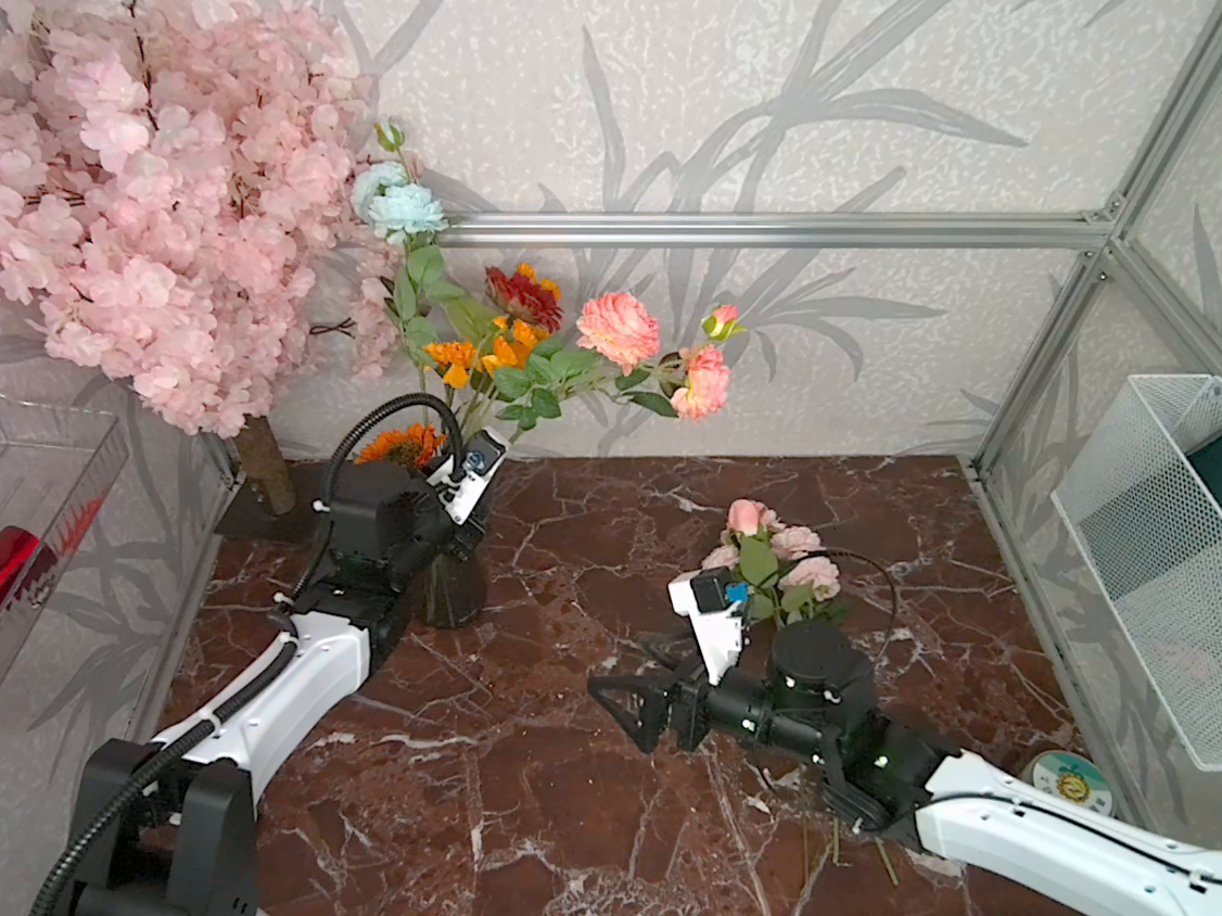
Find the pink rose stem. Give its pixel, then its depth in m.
(746, 516), 1.047 m
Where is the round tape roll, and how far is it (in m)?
(1068, 775), 0.828 m
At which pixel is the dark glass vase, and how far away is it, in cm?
(449, 593), 100.7 cm
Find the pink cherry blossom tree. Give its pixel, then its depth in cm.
(211, 257), 80.8 cm
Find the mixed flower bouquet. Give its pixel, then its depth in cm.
(503, 356), 80.8 cm
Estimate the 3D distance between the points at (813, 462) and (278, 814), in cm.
89.0
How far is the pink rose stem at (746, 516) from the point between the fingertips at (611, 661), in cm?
39.5
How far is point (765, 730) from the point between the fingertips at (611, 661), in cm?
15.5
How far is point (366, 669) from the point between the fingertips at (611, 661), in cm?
22.4
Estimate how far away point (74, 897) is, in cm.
44.8
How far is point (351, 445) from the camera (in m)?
0.624
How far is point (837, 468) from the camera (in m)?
1.236
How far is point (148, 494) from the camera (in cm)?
107.3
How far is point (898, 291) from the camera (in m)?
1.065
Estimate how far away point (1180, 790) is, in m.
0.893
